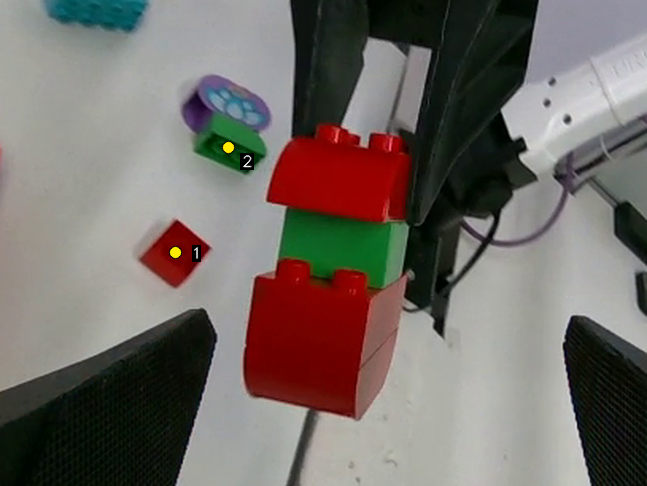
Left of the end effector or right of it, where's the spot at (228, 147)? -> Left.
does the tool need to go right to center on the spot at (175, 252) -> No.
